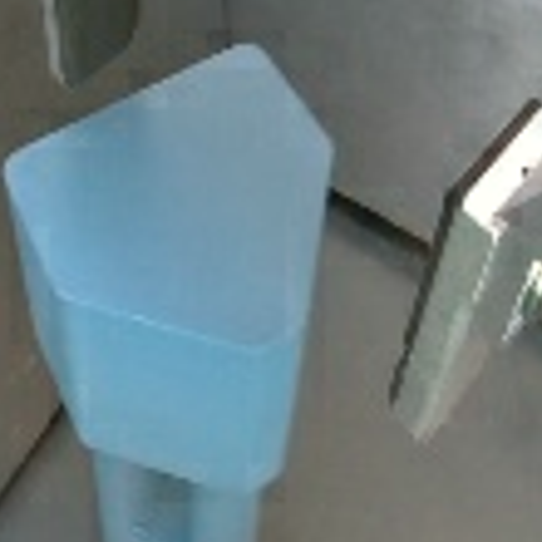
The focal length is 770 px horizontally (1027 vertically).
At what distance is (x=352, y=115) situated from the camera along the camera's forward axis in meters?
0.36

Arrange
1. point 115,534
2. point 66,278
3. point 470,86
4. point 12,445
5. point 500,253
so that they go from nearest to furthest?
point 500,253, point 66,278, point 115,534, point 12,445, point 470,86

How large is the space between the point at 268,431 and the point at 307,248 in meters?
0.03

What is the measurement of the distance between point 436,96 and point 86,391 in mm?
232

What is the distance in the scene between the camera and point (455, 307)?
11.6 cm

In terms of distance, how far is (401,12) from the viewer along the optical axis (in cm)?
35.1

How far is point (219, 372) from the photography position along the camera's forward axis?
14.5cm

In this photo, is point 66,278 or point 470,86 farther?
point 470,86

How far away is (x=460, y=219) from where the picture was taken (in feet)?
0.36

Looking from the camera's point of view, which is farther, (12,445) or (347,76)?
(347,76)

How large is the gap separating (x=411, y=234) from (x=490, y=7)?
0.255 ft

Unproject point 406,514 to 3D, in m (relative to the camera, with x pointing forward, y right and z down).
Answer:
(0.292, 0.050, 0.069)

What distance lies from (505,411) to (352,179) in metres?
0.10

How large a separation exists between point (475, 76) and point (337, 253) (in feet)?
0.27

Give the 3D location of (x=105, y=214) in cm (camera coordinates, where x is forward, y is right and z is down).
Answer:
(15.1, -3.3, -0.8)

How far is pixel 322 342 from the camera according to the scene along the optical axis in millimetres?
330

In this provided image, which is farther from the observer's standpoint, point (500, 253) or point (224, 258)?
point (224, 258)

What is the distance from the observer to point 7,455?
10.83 inches

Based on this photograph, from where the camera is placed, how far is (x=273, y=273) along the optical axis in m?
0.15

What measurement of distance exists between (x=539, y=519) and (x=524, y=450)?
2.3 cm

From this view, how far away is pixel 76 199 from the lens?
153mm

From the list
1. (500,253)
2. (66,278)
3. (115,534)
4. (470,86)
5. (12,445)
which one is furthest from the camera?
(470,86)

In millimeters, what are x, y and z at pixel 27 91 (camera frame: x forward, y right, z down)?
(296, -95, -52)
